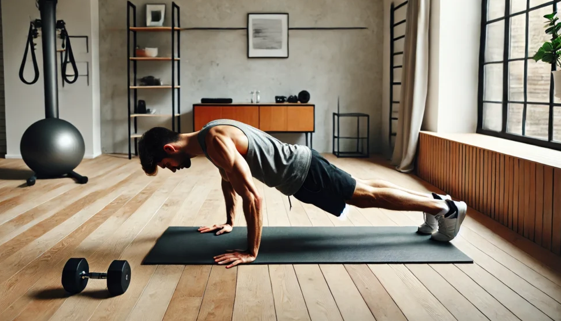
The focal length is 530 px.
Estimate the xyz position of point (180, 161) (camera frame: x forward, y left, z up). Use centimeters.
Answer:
(277, 52, 0)

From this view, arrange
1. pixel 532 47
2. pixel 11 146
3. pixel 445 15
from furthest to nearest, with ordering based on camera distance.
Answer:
pixel 11 146 → pixel 445 15 → pixel 532 47

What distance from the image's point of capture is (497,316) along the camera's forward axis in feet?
6.80

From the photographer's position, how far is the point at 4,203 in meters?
4.17

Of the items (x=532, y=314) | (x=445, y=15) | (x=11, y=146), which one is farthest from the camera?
(x=11, y=146)

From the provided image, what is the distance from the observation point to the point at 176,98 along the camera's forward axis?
7549mm

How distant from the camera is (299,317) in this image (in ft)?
6.78

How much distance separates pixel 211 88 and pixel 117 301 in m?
5.47

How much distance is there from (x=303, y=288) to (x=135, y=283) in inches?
30.6

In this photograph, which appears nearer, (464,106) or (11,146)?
(464,106)

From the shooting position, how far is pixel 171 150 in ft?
8.88

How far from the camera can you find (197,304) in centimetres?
219

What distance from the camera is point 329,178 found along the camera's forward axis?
2787 mm

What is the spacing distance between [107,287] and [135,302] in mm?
198

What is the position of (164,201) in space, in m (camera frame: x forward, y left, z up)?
(4.27, 0.94, -0.34)

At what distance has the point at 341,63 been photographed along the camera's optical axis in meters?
7.45

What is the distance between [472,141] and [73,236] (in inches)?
128

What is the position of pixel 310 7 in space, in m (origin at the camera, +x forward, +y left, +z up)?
(7.37, -0.41, 2.13)

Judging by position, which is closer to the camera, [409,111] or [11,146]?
[409,111]

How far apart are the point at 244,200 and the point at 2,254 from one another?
141 centimetres

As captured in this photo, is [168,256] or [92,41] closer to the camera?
[168,256]

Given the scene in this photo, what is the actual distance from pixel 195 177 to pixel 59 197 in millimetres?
1481

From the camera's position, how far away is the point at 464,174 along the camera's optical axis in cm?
430
